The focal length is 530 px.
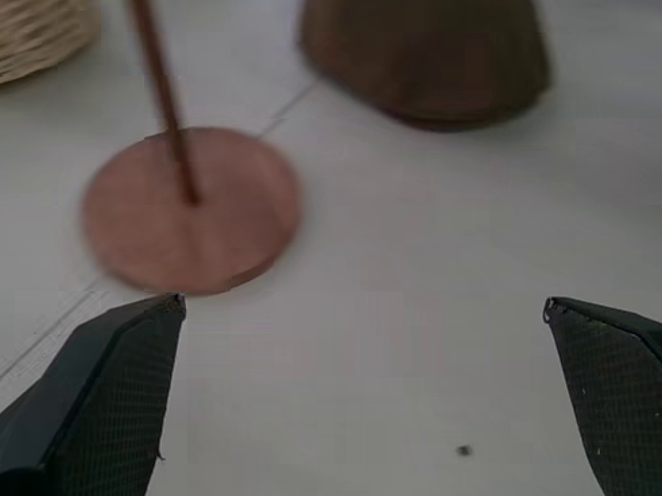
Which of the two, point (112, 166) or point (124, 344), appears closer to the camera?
point (124, 344)

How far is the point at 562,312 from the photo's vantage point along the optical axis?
0.10m

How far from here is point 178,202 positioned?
0.33 meters

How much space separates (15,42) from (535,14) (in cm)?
39.1

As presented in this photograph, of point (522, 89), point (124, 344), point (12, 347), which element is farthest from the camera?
point (522, 89)

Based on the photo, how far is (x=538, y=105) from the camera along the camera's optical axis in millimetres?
414

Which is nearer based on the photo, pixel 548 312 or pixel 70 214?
pixel 548 312

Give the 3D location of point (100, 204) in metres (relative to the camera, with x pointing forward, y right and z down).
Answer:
(0.332, -0.145, -0.028)

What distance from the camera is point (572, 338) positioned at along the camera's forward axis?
9.5 centimetres

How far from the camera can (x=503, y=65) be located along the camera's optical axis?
387mm

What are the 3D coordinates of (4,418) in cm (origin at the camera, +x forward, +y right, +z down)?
(6.0, -3.9, 2.0)

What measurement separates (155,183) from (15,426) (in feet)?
0.99

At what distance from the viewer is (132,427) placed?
7.4 centimetres

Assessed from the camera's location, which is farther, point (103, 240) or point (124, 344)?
point (103, 240)

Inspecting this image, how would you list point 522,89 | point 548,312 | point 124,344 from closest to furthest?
point 124,344
point 548,312
point 522,89

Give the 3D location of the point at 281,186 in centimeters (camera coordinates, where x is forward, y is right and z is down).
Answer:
(34.5, -3.2, -3.9)

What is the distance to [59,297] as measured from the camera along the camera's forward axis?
0.975 feet

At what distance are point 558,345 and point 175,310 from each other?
0.07 meters

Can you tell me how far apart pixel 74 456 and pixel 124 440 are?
0.01 metres

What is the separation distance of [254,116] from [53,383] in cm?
35.7

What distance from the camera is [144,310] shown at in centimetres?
8.3

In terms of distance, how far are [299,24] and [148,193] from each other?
204 millimetres

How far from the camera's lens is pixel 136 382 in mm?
76
